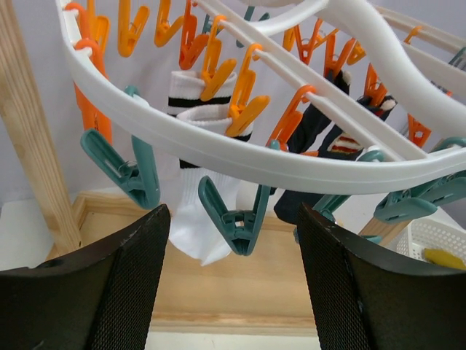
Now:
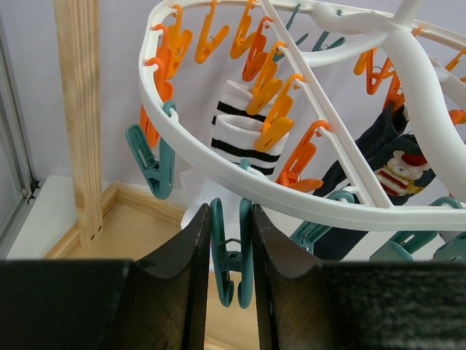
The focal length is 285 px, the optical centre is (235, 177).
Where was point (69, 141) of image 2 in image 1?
[24, 166]
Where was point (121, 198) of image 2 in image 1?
[92, 207]
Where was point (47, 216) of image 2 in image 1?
[17, 246]
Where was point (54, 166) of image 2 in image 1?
[7, 193]
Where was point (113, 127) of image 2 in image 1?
[62, 137]
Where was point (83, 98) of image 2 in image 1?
[26, 117]
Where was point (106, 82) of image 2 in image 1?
[40, 90]
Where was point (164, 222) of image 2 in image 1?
hidden
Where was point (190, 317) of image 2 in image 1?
on the gripper
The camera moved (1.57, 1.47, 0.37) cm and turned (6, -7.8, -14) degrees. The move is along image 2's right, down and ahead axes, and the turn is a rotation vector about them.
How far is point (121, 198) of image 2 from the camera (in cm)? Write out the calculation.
In image 1: (92, 207)
Lens distortion: small
With the camera's turn undone = (92, 207) rotated by (-6, 7.8, 14) degrees = (130, 205)
Parallax in x = 130 - 121 = 9 px, too small to triangulate
Depth by eye ~ 60.8 cm
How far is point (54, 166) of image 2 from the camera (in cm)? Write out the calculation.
In image 1: (7, 193)
Lens distortion: small
With the camera's turn undone = (7, 193) rotated by (-6, 7.8, 14) degrees = (63, 174)
Parallax in x = 63 - 54 = 9 px, too small to triangulate
Depth by eye ~ 60.5 cm
